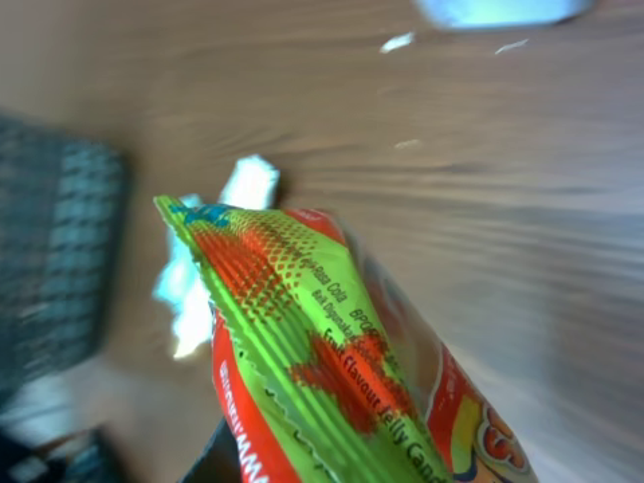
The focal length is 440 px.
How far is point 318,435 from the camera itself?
6.5 cm

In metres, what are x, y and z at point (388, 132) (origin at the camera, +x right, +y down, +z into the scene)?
(0.053, -0.088, 0.358)

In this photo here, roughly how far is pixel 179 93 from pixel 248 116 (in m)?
0.164

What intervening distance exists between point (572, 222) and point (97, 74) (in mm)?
813

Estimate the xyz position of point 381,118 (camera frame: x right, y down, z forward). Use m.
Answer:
(0.048, -0.101, 0.363)

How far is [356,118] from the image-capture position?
0.379m

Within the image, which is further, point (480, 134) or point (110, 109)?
point (110, 109)

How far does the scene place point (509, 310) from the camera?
0.288 meters

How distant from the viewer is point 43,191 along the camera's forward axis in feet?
1.707

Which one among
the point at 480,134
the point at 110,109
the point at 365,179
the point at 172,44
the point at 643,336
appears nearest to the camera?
the point at 643,336

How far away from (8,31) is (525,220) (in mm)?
956

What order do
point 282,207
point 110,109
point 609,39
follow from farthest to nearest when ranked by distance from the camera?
point 110,109 > point 282,207 > point 609,39

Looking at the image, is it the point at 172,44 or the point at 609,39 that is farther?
the point at 172,44

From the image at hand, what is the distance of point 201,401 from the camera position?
47.8 centimetres

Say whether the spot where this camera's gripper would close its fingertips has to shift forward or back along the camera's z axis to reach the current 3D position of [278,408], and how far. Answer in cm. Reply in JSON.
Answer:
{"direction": "back", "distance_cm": 2.4}

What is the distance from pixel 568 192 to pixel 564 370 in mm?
105

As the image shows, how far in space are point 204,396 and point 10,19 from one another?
80.9 centimetres

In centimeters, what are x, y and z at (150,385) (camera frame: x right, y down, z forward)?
(-22.4, 18.9, 55.0)

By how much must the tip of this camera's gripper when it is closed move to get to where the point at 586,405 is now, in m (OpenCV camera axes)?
(0.157, 0.057, 0.164)

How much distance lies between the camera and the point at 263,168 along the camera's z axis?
412 mm

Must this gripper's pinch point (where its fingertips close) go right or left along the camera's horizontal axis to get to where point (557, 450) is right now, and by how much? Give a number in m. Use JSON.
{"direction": "right", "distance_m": 0.145}

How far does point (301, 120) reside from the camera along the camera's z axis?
0.421 meters

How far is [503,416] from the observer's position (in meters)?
0.284

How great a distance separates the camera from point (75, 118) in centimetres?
82.4

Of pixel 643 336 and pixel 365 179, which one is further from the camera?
pixel 365 179

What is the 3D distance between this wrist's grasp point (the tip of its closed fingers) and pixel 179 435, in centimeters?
47.7
